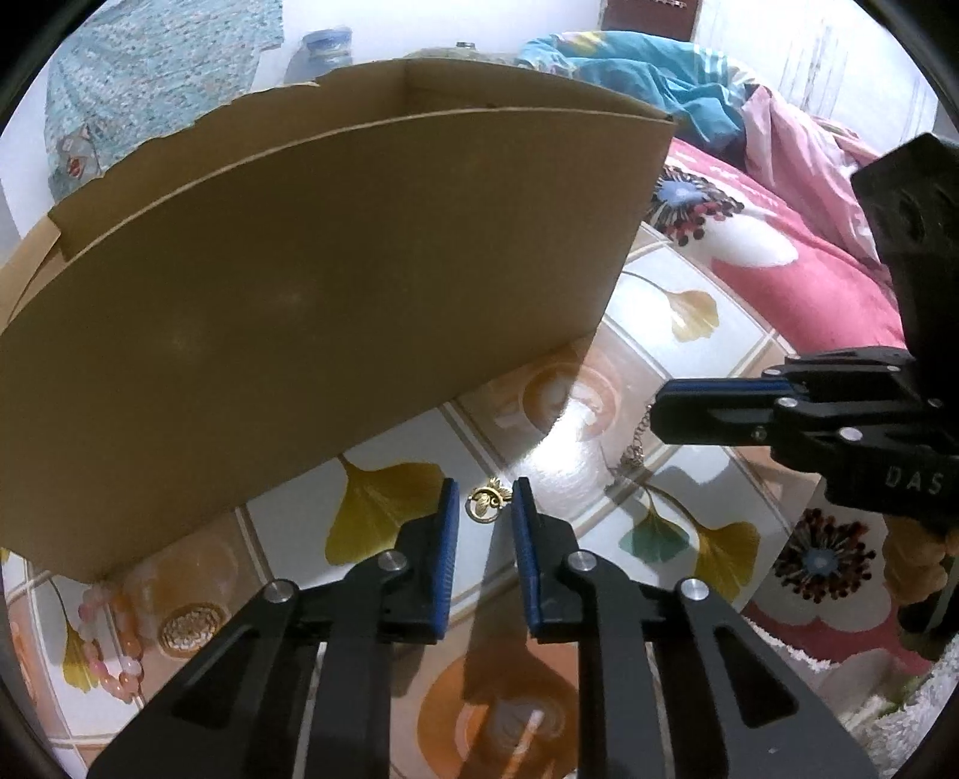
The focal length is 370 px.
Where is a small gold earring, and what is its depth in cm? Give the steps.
Pixel: (489, 501)
Opposite edges: (471, 518), (502, 483)
Apparent size = √((502 - 471)² + (518 - 483)²) = 47 px
Physical size ≈ 1.7 cm
Depth = focal length · physical size / apparent size = 370 · 1.7 / 47 = 13.4 cm
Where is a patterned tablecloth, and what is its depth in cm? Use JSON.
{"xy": [690, 312], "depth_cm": 19.1}
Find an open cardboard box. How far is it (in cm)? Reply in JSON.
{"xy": [312, 288], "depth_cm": 7.2}
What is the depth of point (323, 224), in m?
0.06
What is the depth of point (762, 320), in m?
0.20
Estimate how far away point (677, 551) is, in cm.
12.2
